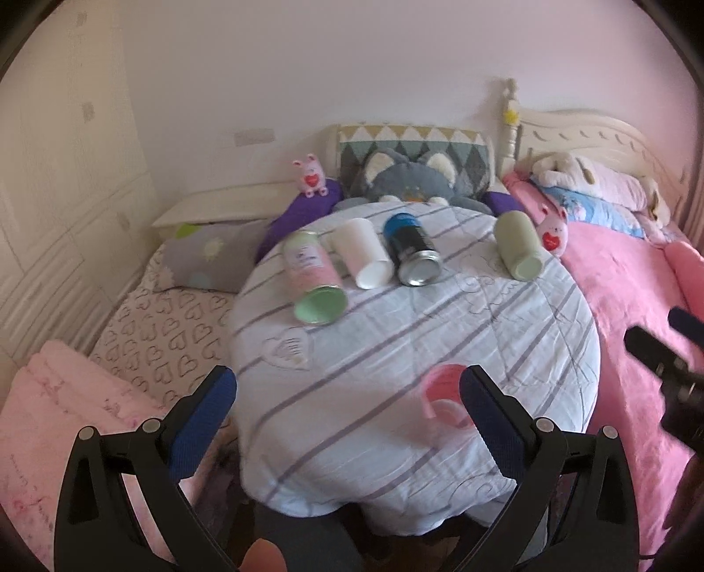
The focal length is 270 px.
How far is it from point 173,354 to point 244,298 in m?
0.674

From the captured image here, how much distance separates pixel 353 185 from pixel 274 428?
101.3 cm

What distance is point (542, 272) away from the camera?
0.366 metres

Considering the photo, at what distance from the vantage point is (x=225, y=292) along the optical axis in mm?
1026

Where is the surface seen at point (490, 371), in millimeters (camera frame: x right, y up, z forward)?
(158, -89, 256)

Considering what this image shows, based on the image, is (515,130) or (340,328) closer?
(340,328)

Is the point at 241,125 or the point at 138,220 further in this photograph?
the point at 138,220

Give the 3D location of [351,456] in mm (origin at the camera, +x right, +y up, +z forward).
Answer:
(5, -150, 209)

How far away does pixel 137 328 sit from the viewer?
902mm

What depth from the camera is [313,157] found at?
92.3 cm

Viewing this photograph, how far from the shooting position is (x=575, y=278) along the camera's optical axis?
1.836 ft

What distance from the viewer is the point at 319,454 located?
0.702 ft

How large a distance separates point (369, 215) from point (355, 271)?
0.219 meters

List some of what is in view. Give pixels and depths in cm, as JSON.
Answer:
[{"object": "white cup", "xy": [364, 251], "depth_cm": 34.5}, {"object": "dark blue metal cup", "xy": [411, 248], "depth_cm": 34.2}, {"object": "pink cup", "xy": [442, 396], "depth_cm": 18.5}, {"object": "heart-print mattress", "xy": [167, 330], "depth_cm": 89.2}, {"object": "pale green cup", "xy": [519, 244], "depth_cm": 33.9}, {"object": "striped cloth", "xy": [396, 334], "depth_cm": 30.8}]

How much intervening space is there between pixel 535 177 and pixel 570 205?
0.249 metres

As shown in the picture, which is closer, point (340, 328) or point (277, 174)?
point (340, 328)

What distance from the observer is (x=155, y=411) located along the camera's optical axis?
1.614ft

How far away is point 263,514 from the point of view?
270 millimetres
